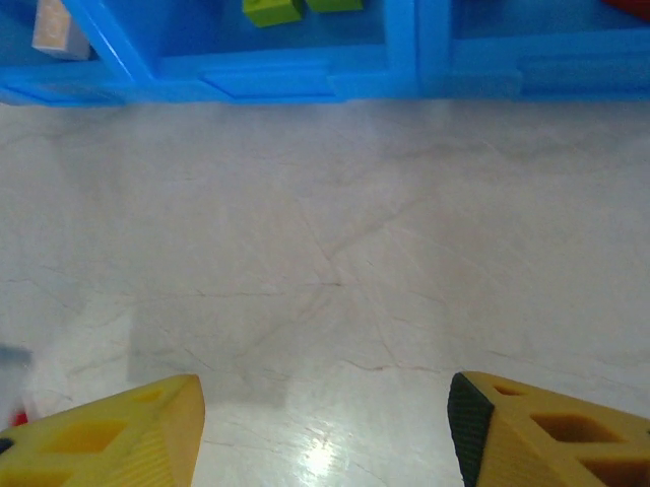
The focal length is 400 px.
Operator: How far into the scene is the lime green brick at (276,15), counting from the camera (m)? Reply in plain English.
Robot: Relative to the camera, the lime green brick at (276,15) sits at a depth of 0.240 m.
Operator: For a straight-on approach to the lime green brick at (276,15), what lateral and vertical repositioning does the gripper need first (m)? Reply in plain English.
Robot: Aligning the claw with the lime green brick at (276,15) in the gripper's frame takes 0.029 m left and 0.091 m up.
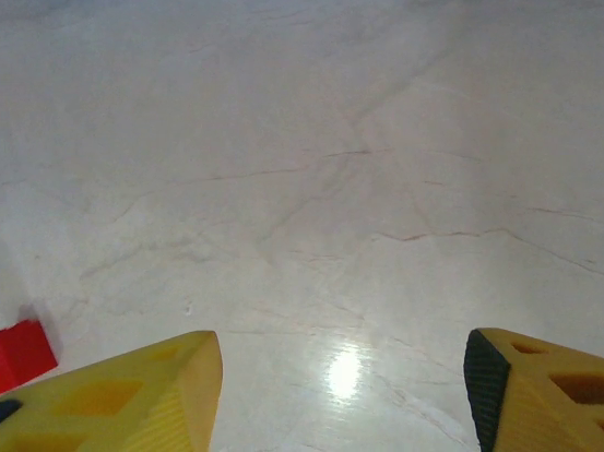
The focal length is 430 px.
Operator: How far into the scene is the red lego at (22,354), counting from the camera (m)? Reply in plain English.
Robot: Relative to the camera, the red lego at (22,354) sits at a depth of 0.312 m.
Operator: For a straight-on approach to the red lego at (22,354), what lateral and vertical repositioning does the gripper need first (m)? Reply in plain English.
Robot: Aligning the claw with the red lego at (22,354) in the gripper's frame takes 0.233 m left and 0.173 m down.
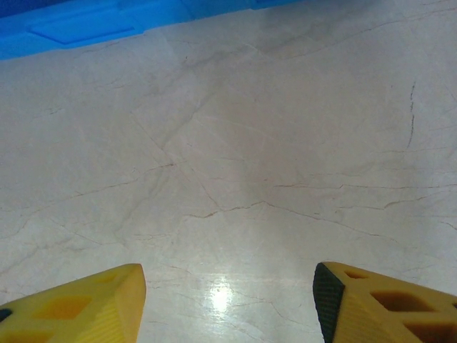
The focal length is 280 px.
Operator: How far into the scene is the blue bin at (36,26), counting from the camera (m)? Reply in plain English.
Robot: Relative to the camera, the blue bin at (36,26) sits at a depth of 0.192 m.
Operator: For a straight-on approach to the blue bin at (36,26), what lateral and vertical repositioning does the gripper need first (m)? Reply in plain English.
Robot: Aligning the claw with the blue bin at (36,26) in the gripper's frame takes 0.133 m left and 0.078 m up.
